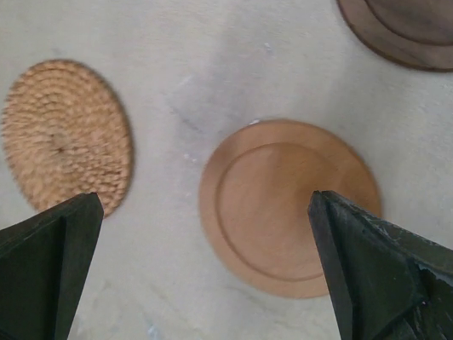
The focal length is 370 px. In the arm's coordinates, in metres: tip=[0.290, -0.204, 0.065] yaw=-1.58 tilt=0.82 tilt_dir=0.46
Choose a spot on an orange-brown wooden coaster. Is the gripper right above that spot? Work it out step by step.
Orange-brown wooden coaster: at (282, 160)
Spot straight below the gripper: (247, 179)
Offset right in the picture ≈ 0.018 m
Offset up in the picture ≈ 0.011 m
Picture right, in the arm's axes = (cos(yaw), sin(yaw)) = (cos(-1.58), sin(-1.58)) = (-0.009, -1.000)
Picture up, in the arm's axes = (-sin(yaw), cos(yaw)) = (1.000, -0.009)
Move = offset right * picture right + offset up * picture up = 0.018 * (-0.009, -1.000) + 0.011 * (1.000, -0.009) = (0.011, -0.018) m
Target = tip + move = (0.290, -0.204) + (0.011, -0.018) = (0.301, -0.222) m
Distance to move = sqrt(0.011^2 + (-0.018)^2) = 0.021 m
Lined up (within 0.02 m)? 0.021 >= 0.02, so no
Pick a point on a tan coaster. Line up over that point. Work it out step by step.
Tan coaster: at (65, 131)
Spot straight below the gripper: (247, 179)
Offset right in the picture ≈ -0.118 m
Offset up in the picture ≈ 0.020 m
Picture right, in the arm's axes = (cos(yaw), sin(yaw)) = (cos(-1.58), sin(-1.58)) = (-0.009, -1.000)
Picture up, in the arm's axes = (-sin(yaw), cos(yaw)) = (1.000, -0.009)
Move = offset right * picture right + offset up * picture up = -0.118 * (-0.009, -1.000) + 0.020 * (1.000, -0.009) = (0.021, 0.118) m
Target = tip + move = (0.290, -0.204) + (0.021, 0.118) = (0.311, -0.086) m
Distance to move = sqrt(0.021^2 + 0.118^2) = 0.120 m
Lined up to begin with (within 0.02 m)? 0.120 >= 0.02, so no
